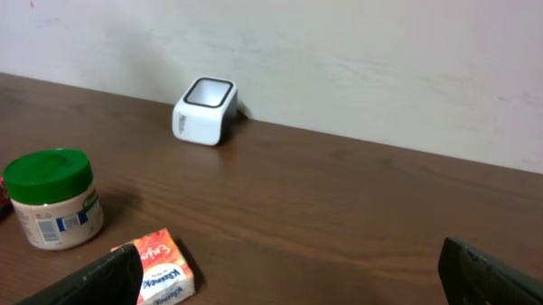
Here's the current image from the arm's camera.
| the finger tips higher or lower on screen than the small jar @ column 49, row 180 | lower |
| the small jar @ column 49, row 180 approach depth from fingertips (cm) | 15 |
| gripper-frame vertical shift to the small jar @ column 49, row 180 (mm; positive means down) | 49 |
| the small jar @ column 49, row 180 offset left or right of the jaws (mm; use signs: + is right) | -206 |
